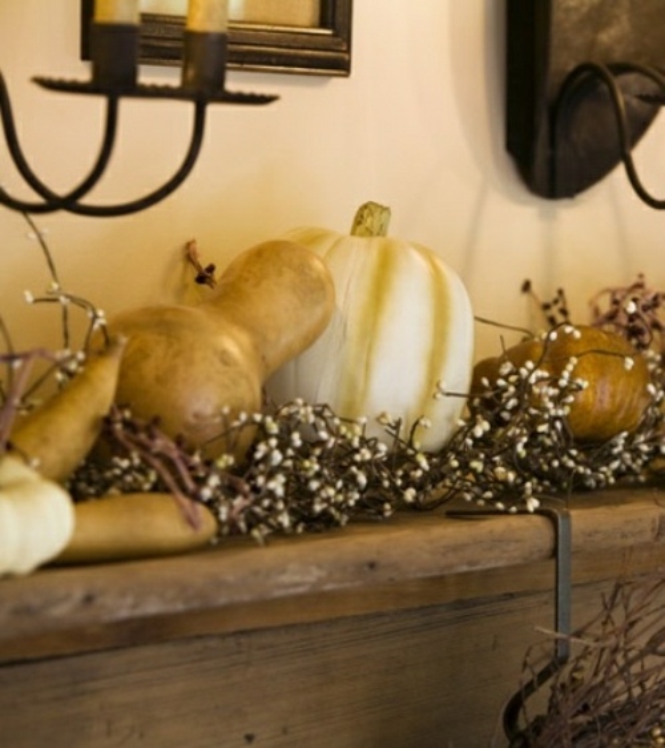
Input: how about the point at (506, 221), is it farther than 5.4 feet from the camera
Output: yes
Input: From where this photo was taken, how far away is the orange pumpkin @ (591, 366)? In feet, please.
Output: 7.3 feet
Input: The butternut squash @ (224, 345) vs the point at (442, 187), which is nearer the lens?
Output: the butternut squash @ (224, 345)
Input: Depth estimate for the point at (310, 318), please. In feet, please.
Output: 6.7 feet
